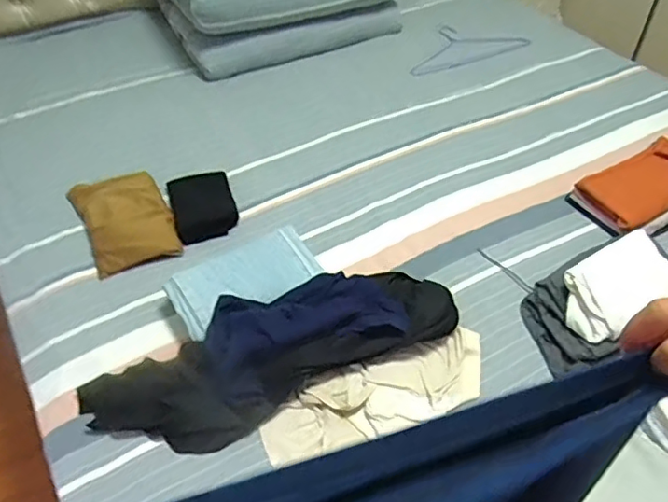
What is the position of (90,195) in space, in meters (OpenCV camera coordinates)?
(-0.534, -0.121, 1.253)

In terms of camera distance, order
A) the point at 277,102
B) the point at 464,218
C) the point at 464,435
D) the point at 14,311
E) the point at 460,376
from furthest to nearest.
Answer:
the point at 277,102 > the point at 464,218 > the point at 14,311 > the point at 460,376 > the point at 464,435

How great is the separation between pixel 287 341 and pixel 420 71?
125.3cm

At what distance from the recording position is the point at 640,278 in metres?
0.986

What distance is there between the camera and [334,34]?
5.919ft

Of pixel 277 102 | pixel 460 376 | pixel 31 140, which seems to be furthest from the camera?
pixel 277 102

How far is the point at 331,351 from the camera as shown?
0.932 meters

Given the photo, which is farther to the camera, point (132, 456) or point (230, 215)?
point (230, 215)

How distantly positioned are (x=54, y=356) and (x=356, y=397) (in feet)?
1.863

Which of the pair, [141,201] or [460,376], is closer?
[460,376]

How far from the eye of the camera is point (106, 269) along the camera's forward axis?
115.0cm

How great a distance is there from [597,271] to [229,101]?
117.5 cm

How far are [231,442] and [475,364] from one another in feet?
1.406

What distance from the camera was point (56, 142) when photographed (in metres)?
1.640

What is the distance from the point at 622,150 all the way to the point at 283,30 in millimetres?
1025

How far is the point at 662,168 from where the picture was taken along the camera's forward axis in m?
1.271

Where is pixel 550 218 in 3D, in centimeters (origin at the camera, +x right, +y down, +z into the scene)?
(48.3, -7.2, 126.3)

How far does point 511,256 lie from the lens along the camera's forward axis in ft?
3.743

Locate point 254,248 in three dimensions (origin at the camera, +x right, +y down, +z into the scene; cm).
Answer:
(-15.2, -0.4, 108.6)

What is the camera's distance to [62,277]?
1148 millimetres

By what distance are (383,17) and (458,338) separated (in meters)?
1.245

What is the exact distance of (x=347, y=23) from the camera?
180.5 cm
